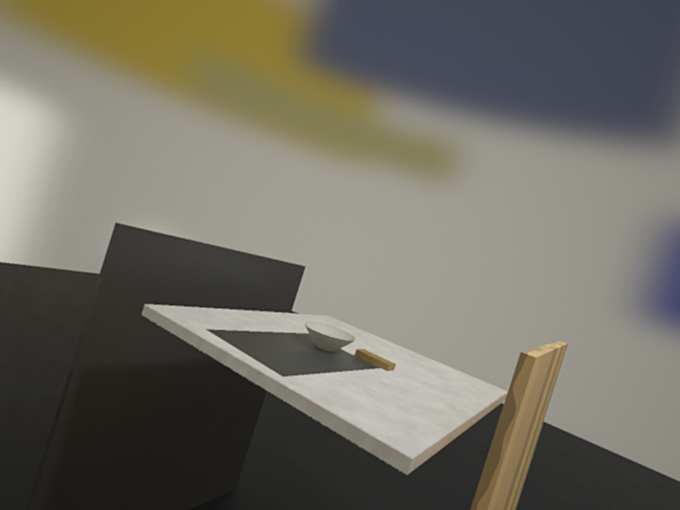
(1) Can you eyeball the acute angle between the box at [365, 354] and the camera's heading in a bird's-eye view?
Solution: 56°
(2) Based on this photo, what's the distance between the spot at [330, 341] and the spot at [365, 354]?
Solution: 12.6 centimeters
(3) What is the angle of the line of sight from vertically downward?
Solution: 90°
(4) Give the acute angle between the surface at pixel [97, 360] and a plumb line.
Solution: 0°
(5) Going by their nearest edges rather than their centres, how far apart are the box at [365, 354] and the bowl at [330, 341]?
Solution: 2.9 centimeters
